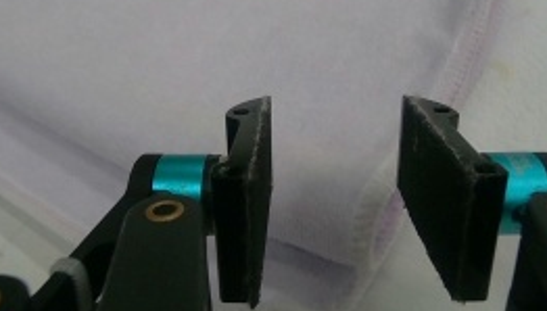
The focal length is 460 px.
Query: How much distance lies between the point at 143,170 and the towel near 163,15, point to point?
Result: approx 5.2 in
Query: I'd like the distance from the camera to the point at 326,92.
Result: I'd say 6.2 in.
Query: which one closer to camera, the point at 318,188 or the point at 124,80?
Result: I'd say the point at 318,188.
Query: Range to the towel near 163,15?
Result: About 7.7 in from the camera.
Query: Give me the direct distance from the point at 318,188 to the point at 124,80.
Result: About 3.8 in, straight-line.
